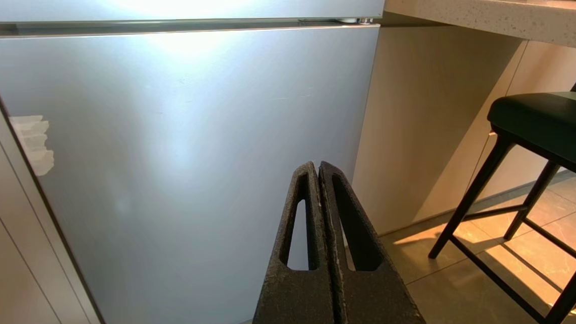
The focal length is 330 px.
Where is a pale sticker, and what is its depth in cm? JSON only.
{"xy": [29, 126], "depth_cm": 46.1}
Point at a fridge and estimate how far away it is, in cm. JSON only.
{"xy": [175, 99], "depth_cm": 53.1}
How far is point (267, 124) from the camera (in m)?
0.635
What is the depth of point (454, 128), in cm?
106.0
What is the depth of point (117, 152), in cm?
53.4
